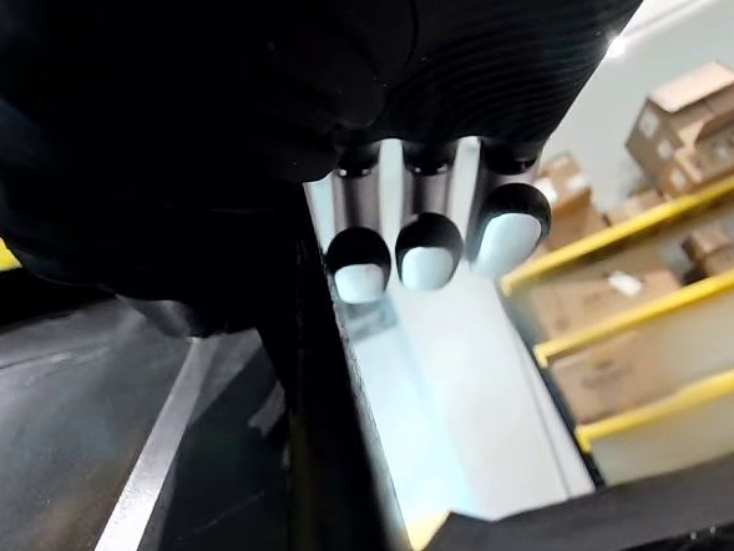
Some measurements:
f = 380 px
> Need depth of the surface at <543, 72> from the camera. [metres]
Roughly 0.074 metres from the viewpoint.
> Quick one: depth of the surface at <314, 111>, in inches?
Depth: 2.5 inches.
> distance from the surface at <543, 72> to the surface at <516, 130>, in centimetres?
My estimate is 1.9 centimetres.
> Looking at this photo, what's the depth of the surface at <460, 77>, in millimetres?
125 millimetres or so.
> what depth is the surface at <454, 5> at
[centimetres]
6.2 centimetres from the camera.
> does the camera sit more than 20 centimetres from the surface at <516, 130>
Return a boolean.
False
